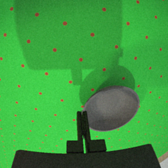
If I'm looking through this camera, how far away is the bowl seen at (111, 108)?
approximately 190 mm
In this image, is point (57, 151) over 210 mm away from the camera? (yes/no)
yes
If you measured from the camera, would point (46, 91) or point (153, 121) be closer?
point (46, 91)
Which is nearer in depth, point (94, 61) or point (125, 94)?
point (94, 61)
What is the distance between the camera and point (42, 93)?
approximately 165 mm
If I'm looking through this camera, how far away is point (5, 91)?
approximately 156 mm
